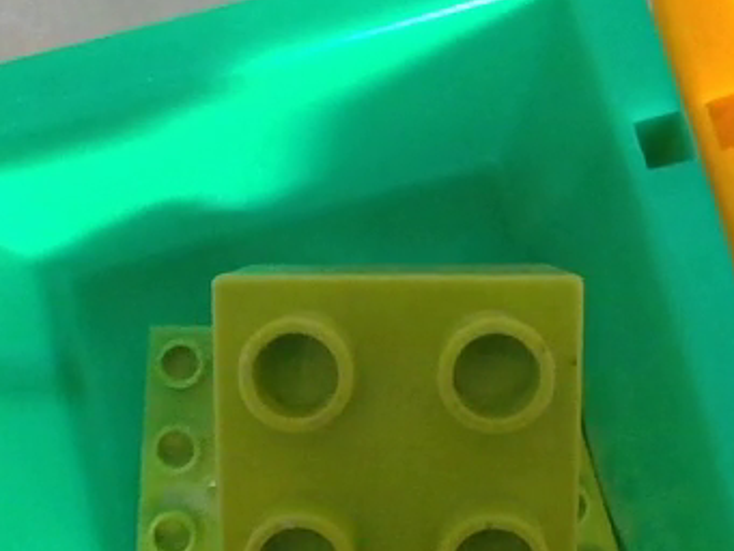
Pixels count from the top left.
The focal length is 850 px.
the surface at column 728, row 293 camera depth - 10.6 cm
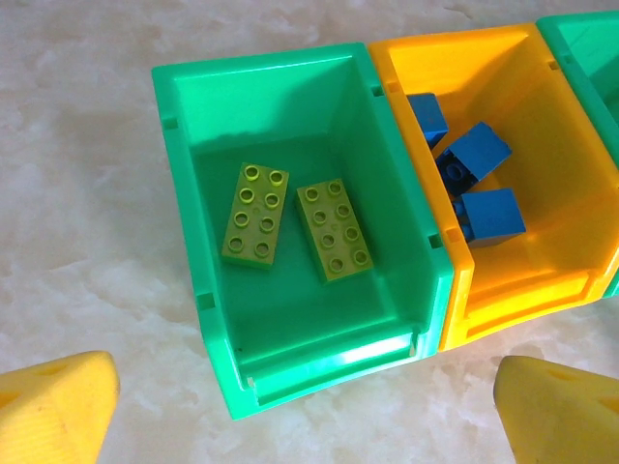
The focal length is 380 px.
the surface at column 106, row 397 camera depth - 9.0 cm
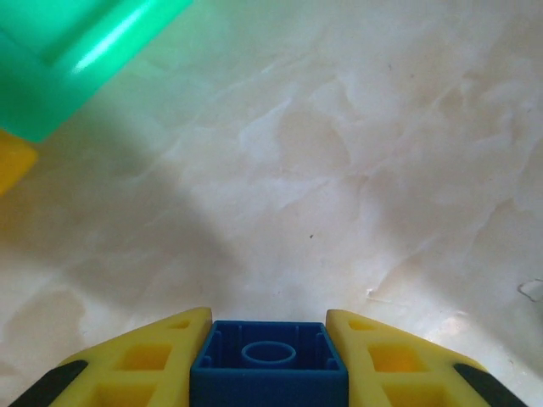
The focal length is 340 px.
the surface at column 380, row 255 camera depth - 10.7 cm
